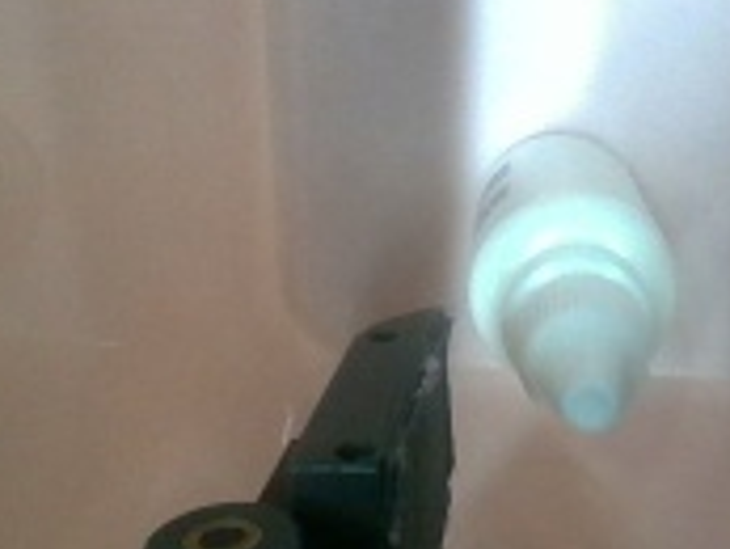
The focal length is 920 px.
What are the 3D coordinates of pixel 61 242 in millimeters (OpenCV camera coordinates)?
(-60, -6, 198)

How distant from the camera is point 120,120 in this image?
0.612 feet

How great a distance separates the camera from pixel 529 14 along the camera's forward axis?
0.17 m

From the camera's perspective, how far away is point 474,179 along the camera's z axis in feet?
0.59

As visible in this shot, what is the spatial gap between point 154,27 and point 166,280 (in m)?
0.05

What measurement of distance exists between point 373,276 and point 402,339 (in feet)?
0.29

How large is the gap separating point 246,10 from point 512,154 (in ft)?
0.18

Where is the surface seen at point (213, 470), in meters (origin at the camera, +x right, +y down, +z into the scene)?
(-0.033, 0.044, 0.212)

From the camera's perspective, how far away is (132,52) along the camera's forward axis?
0.18 meters

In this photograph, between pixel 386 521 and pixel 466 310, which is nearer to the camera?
pixel 386 521

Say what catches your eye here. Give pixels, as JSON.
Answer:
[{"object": "small white tube", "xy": [575, 285]}]

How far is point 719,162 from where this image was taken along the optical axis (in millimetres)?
169

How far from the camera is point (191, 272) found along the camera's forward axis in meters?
0.20

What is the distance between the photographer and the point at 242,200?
0.617 feet

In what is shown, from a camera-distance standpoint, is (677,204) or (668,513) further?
(668,513)

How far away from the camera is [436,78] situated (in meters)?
0.17

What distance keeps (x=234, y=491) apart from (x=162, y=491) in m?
0.02

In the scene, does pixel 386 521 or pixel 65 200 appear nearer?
pixel 386 521
